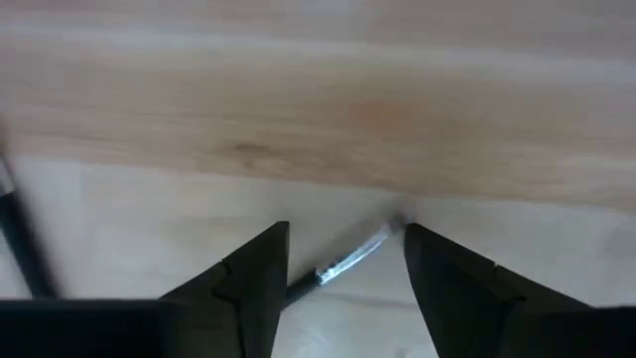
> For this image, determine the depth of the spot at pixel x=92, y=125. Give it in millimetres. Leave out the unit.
105
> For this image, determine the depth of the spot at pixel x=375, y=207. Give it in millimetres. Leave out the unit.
105
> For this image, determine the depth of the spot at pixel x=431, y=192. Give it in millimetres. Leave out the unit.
102
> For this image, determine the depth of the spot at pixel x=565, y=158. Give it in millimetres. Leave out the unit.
94
